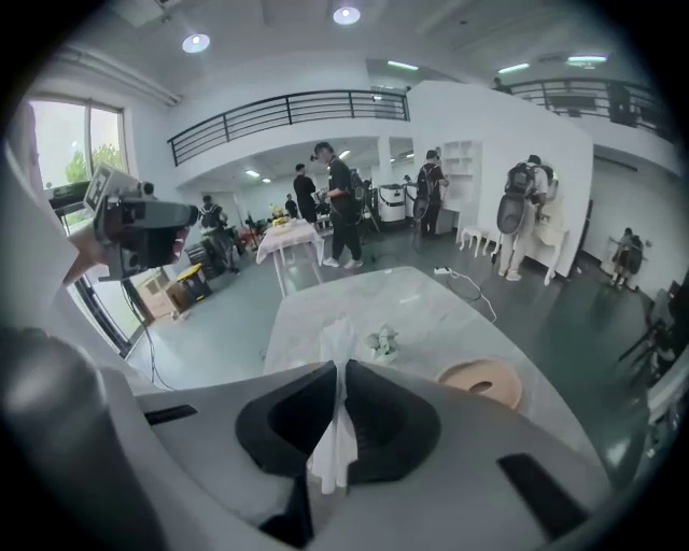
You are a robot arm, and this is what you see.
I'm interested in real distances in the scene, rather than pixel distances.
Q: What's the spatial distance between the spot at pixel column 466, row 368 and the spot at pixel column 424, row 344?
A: 0.4 feet
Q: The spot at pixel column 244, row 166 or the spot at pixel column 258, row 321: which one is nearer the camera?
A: the spot at pixel column 258, row 321
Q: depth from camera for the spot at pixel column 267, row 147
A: 9.0 feet
